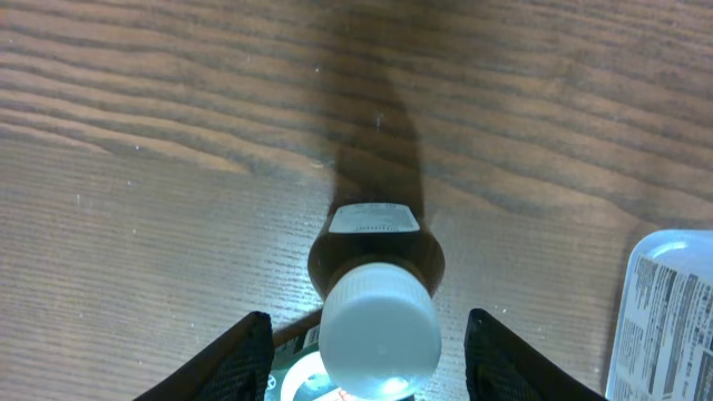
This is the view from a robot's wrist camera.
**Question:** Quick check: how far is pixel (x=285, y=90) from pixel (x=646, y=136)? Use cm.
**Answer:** Straight line: 18.5 centimeters.

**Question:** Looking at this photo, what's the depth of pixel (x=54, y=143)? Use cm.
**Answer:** Maybe 19.2 centimeters.

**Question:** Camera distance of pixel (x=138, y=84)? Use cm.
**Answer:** 18.5 centimeters.

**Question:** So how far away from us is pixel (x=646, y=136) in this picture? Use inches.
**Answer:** I'd say 7.2 inches.

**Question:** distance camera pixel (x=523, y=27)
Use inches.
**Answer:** It's about 6.9 inches away.

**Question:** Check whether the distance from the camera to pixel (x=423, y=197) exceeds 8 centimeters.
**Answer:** Yes

